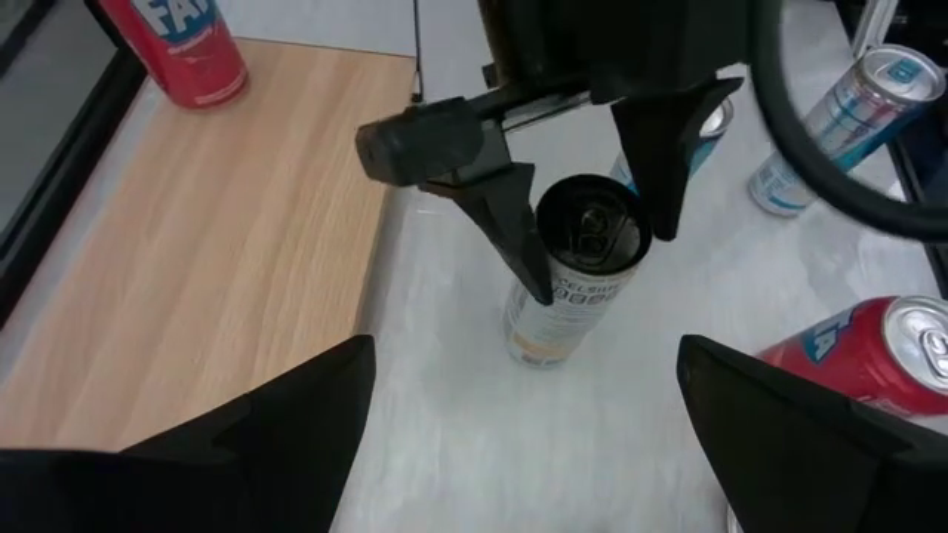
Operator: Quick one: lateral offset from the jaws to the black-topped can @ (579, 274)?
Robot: right: 3.3 cm
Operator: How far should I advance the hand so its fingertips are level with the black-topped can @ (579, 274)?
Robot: 9.7 cm
